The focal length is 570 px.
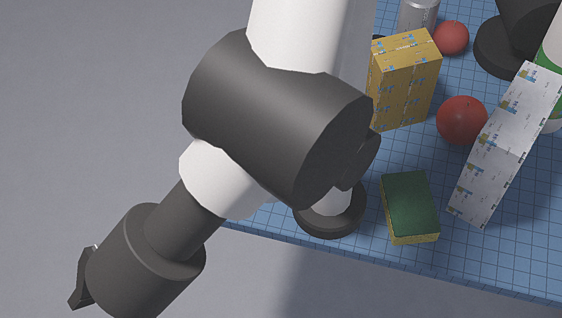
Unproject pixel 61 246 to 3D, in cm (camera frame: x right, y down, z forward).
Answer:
(-64.0, 25.7, 166.5)

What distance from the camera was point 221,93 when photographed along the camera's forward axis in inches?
13.79

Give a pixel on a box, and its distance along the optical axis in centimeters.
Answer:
(504, 143), 70.2 centimeters

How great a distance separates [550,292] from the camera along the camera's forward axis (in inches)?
31.67

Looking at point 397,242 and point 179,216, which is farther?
point 397,242

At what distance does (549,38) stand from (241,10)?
1496 mm

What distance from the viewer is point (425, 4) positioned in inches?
37.40

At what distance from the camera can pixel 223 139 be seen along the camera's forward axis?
1.176ft

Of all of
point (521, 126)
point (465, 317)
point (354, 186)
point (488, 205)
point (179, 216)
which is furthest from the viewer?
point (465, 317)

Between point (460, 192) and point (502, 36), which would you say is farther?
point (502, 36)

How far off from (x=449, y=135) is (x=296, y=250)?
813mm

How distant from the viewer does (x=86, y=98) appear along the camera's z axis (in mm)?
1962

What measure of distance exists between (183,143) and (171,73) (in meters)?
0.30

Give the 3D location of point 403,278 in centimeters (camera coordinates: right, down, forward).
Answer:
(33.7, 32.9, 156.9)

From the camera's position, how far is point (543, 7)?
2.857ft

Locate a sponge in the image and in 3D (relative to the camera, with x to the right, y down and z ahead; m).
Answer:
(409, 208), at (0.190, 0.073, 0.844)

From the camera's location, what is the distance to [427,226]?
0.83 m

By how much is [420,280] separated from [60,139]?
1216 millimetres

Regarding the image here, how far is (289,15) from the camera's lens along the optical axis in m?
0.35
